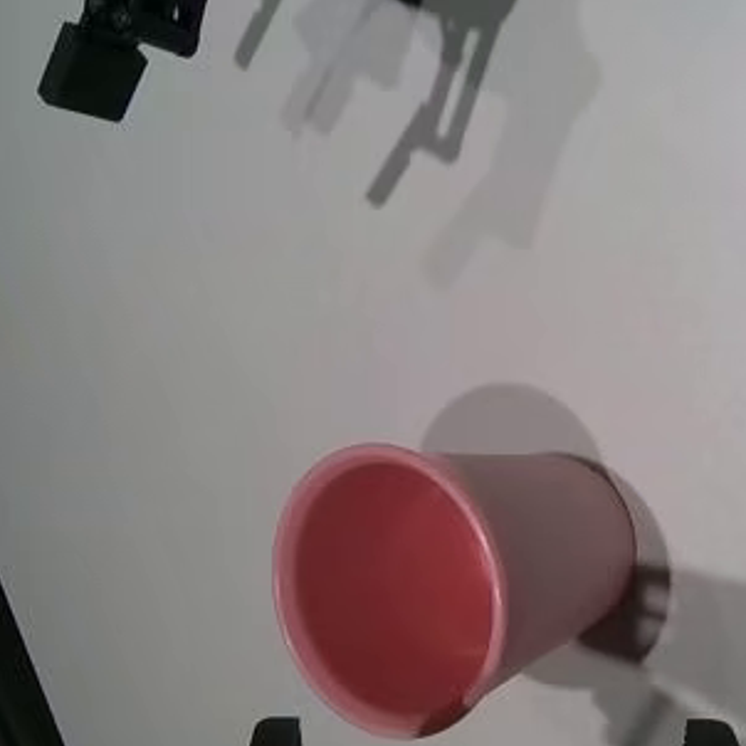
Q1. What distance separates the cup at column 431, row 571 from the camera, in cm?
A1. 27.6 cm.

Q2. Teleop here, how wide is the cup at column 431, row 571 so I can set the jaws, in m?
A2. 0.061 m.

